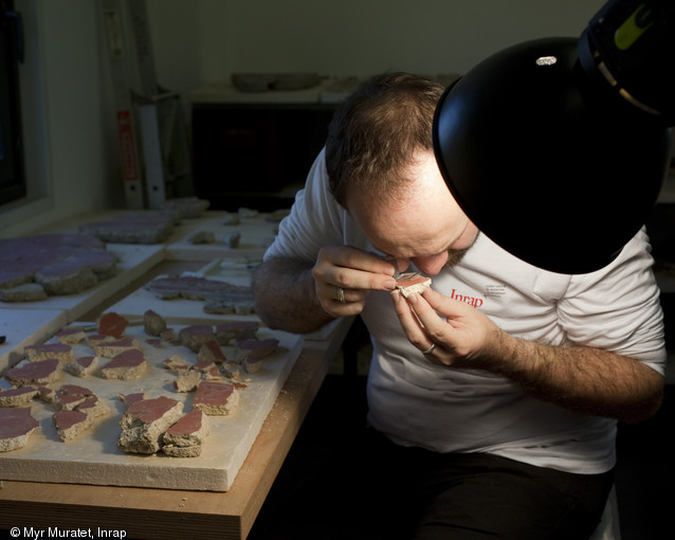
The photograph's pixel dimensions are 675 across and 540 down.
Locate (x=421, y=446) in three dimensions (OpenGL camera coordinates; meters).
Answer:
(0.19, -0.40, -1.70)

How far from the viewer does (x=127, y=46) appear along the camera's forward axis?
3398 millimetres

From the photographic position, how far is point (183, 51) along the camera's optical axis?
396 centimetres

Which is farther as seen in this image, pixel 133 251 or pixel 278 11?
pixel 278 11

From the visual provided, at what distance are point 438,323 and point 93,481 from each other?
0.63m

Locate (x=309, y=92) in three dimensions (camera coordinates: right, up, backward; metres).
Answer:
(-0.13, 0.82, -3.46)

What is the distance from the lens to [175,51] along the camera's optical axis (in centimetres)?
389

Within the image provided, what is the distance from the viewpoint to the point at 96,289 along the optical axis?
2117 mm

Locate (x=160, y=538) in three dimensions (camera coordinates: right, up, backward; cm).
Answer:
(-28, -42, -118)

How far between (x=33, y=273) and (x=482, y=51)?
268 centimetres

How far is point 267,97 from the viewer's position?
347cm

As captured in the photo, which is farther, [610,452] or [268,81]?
[268,81]

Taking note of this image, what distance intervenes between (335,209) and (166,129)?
2.09m

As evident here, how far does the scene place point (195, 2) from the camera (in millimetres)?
4020

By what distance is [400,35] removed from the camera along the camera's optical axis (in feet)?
13.0

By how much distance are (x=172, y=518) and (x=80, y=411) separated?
0.31 meters

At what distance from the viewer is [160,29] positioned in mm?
3789

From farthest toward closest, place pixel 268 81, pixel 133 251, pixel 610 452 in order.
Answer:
1. pixel 268 81
2. pixel 133 251
3. pixel 610 452

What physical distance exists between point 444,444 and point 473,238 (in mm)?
505

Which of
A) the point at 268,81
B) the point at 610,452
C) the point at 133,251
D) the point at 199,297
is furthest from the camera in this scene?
the point at 268,81

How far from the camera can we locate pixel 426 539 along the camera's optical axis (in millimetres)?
1430

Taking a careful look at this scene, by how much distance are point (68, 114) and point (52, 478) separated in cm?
210

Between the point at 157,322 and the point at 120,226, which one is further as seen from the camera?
the point at 120,226
